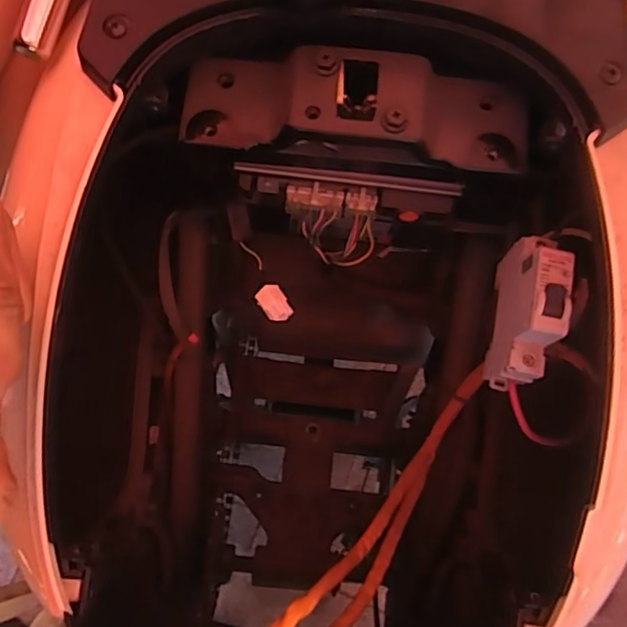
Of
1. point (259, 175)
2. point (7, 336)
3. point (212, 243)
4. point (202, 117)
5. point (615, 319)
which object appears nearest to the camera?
point (7, 336)

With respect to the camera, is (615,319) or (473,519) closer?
(615,319)

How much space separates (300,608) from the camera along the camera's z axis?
308 mm

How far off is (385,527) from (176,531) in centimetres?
20.3

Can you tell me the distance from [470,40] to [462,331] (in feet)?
0.798

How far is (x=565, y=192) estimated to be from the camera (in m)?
0.328

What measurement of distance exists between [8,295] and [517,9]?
0.256 m

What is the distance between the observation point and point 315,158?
34.5 centimetres

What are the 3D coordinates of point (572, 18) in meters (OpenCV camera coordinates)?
(0.121, -0.138, 0.268)

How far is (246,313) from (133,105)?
1.099 ft

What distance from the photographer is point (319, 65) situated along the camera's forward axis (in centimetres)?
28.7

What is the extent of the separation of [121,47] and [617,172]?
0.236 m

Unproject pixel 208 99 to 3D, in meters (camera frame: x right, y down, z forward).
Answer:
(-0.056, -0.114, 0.304)

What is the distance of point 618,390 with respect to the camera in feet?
0.836

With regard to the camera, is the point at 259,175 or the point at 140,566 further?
the point at 140,566

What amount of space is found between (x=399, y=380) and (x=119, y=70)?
462 millimetres

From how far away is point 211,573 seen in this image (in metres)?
0.574

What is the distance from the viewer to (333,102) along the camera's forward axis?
287mm

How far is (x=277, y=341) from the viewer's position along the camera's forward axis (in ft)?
2.043

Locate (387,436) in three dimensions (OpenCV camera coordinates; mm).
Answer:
(80, 133, 619)

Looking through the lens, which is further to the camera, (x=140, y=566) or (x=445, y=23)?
(x=140, y=566)

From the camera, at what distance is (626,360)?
0.254 m

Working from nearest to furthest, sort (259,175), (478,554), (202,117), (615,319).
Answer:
(615,319) → (202,117) → (259,175) → (478,554)
